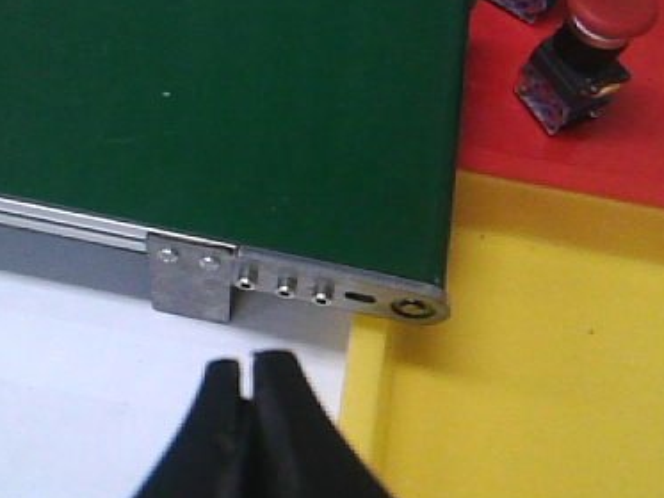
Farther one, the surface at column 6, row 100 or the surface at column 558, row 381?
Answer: The surface at column 558, row 381
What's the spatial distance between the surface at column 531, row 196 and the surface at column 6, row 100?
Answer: 22.8 cm
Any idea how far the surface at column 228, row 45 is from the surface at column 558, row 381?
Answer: 19.7 cm
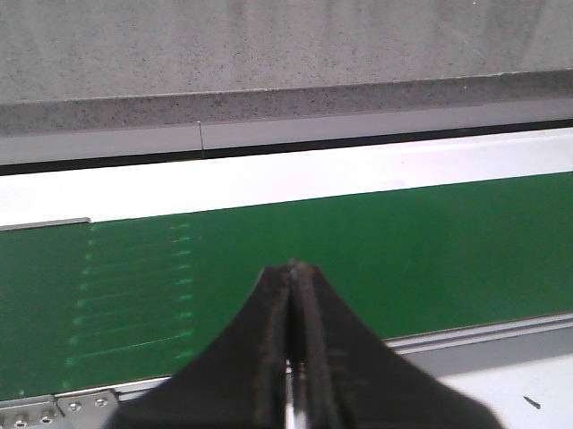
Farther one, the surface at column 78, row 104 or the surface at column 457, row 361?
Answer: The surface at column 78, row 104
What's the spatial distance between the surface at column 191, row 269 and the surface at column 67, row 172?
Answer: 28.1 cm
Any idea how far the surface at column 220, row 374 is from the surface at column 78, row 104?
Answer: 48.2 cm
